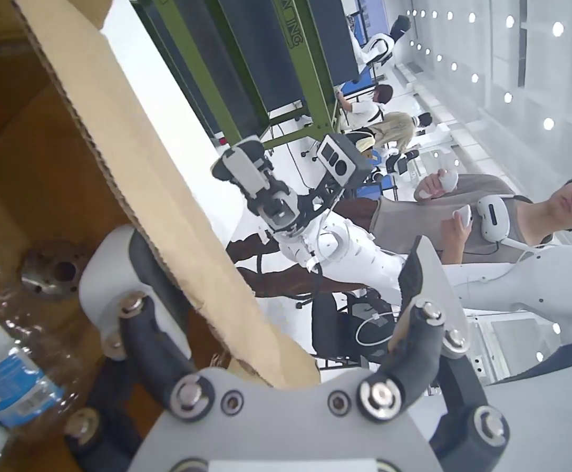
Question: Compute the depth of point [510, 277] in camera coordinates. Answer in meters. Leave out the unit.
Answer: 0.441

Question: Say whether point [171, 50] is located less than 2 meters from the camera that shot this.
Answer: Yes

